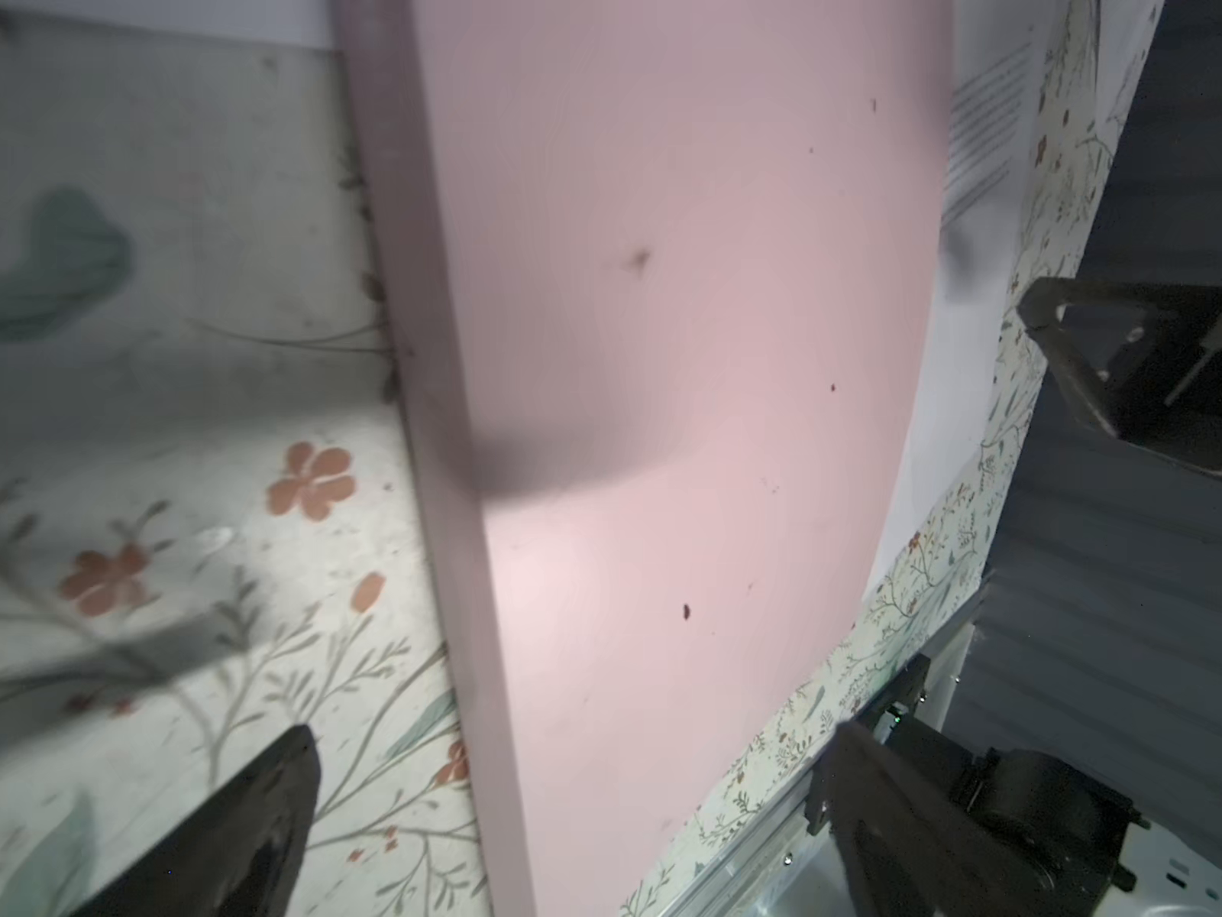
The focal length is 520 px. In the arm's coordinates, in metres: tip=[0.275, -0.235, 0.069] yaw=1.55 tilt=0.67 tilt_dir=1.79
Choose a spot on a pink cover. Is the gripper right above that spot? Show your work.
Pink cover: at (654, 179)
Spot straight below the gripper: (451, 627)
Offset right in the picture ~ 0.045 m
Offset up in the picture ~ 0.096 m
Picture right, in the arm's axes = (cos(yaw), sin(yaw)) = (cos(1.55), sin(1.55)) = (0.021, 1.000)
Picture up, in the arm's axes = (-sin(yaw), cos(yaw)) = (-1.000, 0.021)
Move = offset right * picture right + offset up * picture up = 0.045 * (0.021, 1.000) + 0.096 * (-1.000, 0.021) = (-0.095, 0.047) m
Target = tip + move = (0.275, -0.235) + (-0.095, 0.047) = (0.180, -0.188) m
Length of the move = sqrt((-0.095)**2 + 0.047**2) = 0.106 m
Lined up (within 0.02 m)? 0.106 >= 0.02, so no
